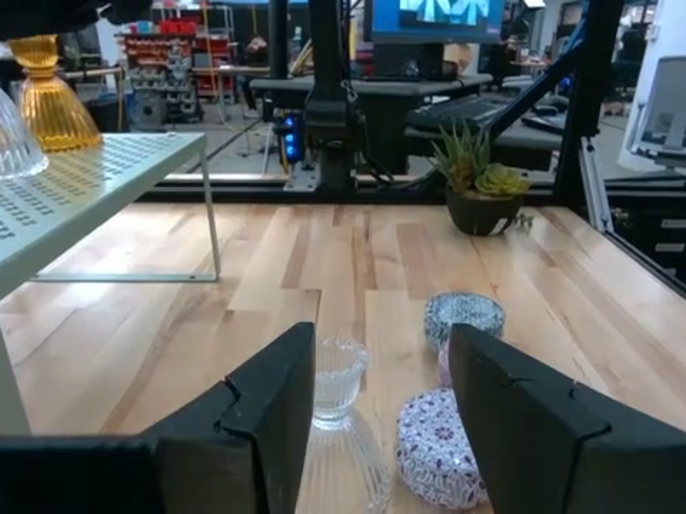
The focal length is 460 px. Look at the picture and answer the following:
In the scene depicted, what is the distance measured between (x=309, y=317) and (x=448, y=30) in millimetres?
879

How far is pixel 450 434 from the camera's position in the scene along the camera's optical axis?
0.827 ft

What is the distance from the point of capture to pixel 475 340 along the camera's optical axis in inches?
3.68

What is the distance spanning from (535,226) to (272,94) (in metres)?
0.759

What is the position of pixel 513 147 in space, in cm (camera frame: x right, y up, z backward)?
(32.7, 20.9, -88.8)

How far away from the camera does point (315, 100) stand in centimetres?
67.0

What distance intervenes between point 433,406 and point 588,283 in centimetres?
32.9

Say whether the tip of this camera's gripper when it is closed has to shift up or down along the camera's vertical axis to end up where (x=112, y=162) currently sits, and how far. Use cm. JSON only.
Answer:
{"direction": "up", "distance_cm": 8.6}

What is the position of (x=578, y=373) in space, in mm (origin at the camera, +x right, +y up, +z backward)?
(186, -92, -363)

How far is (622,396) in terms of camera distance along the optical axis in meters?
0.341

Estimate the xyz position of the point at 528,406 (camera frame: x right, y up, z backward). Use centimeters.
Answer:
(2.8, -2.3, -7.0)

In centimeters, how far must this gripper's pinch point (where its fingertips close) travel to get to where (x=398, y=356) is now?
27.5

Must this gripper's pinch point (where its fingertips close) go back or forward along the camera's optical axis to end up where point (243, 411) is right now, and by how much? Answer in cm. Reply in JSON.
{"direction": "back", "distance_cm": 4.5}

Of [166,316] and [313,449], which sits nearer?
[313,449]

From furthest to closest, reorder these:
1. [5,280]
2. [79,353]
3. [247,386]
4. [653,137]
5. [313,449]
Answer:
[653,137] → [79,353] → [313,449] → [5,280] → [247,386]

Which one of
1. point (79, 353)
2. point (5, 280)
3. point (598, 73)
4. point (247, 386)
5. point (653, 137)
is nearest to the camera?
point (247, 386)

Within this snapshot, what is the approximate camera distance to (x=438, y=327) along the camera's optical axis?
0.363 metres

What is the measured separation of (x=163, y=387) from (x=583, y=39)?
667mm

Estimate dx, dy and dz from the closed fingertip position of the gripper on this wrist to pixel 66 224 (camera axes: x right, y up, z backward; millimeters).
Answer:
(-137, 35, -102)

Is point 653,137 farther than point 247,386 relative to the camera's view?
Yes

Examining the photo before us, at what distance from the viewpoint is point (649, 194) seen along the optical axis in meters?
0.694

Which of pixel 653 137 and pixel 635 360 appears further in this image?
pixel 653 137

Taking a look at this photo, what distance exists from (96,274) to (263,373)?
0.468 m

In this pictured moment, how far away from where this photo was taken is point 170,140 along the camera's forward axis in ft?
1.250

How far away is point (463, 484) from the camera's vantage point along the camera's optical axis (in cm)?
23.9

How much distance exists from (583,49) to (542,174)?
24.7 cm

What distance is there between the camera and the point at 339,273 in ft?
1.671
